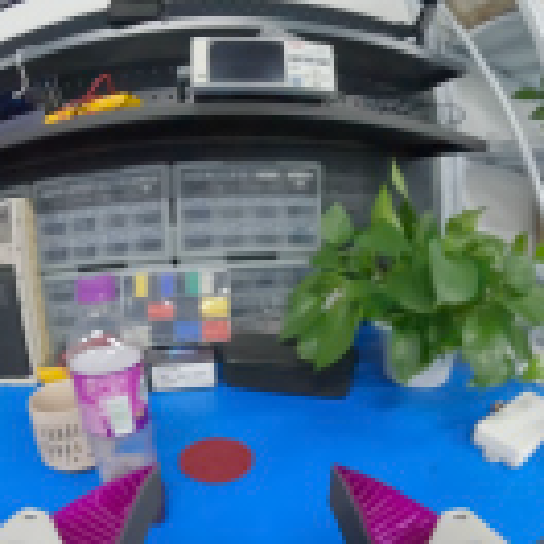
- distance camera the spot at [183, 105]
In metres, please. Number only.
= 0.490
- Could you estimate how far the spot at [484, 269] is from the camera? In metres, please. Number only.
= 0.376
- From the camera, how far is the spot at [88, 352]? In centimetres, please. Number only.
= 22.6
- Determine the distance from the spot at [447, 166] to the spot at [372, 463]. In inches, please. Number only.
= 32.6
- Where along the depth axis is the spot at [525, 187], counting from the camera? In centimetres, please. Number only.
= 95.0
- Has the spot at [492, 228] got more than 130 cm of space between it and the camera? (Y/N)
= N
